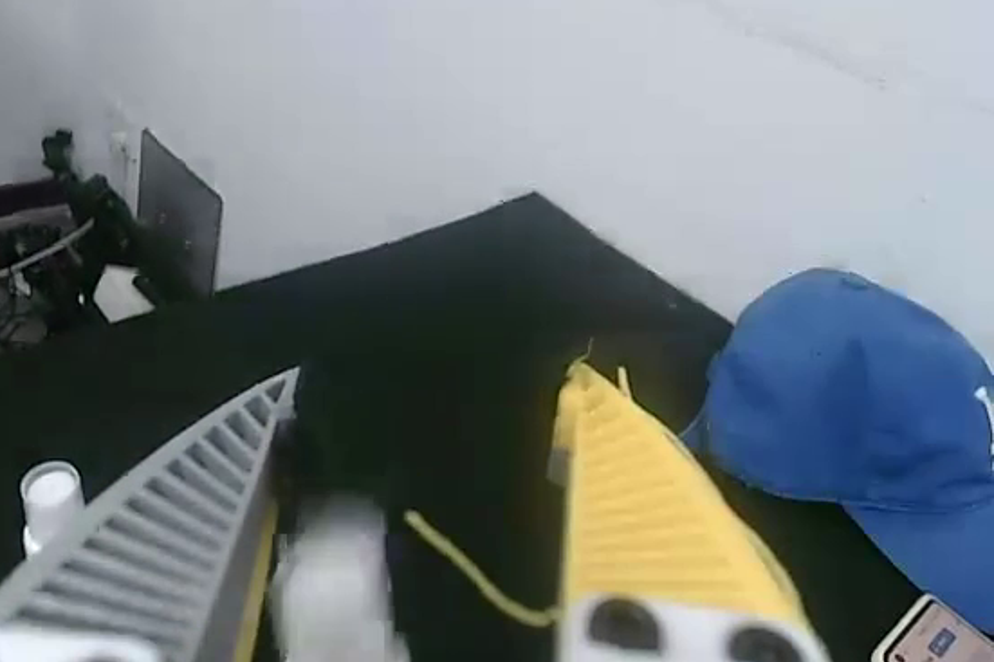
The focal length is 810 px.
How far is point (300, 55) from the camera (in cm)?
111.1
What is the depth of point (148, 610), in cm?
8.2
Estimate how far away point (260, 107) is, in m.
1.22
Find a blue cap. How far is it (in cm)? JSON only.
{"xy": [846, 397], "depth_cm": 51.8}
